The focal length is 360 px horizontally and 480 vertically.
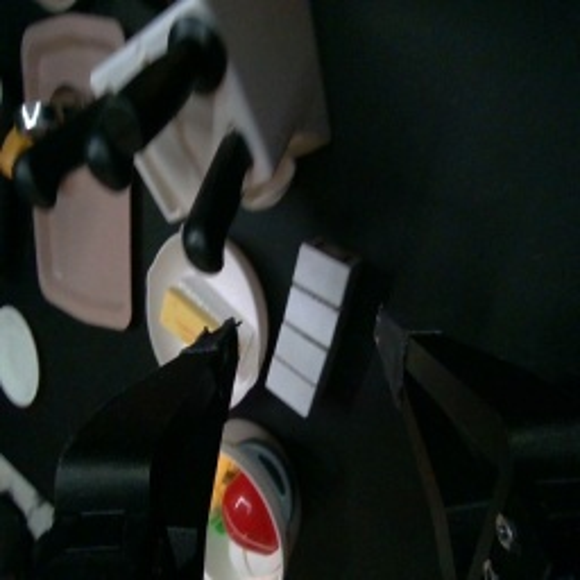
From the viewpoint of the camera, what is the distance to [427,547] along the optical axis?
0.26 meters

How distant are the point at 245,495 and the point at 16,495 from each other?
0.49 m

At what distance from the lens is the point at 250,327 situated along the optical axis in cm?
28.8

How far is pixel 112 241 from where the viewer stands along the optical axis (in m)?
0.36

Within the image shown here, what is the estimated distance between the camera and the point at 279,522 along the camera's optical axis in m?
0.26

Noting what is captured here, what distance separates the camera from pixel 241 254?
11.37 inches

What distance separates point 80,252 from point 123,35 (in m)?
0.18

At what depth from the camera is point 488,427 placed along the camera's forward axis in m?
0.08

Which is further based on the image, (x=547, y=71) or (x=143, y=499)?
(x=547, y=71)

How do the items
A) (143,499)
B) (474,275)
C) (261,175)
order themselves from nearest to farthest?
(143,499) → (261,175) → (474,275)

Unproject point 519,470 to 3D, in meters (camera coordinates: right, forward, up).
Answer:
(0.046, 0.071, -0.027)

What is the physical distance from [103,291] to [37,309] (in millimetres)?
138

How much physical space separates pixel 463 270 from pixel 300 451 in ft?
0.55

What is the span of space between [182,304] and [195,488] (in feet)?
0.65

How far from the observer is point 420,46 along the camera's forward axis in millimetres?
219

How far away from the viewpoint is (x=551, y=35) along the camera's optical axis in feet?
0.63

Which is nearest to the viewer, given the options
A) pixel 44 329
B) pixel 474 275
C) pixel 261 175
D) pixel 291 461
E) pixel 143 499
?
pixel 143 499

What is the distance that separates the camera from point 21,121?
29.3 centimetres

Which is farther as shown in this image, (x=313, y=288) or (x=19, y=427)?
(x=19, y=427)

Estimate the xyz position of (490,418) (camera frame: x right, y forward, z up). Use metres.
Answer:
(0.043, 0.076, -0.021)

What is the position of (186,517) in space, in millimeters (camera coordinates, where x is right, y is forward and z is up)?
(-30, 100, -49)

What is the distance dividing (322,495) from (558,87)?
26.4 centimetres

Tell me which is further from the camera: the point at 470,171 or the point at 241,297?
the point at 241,297
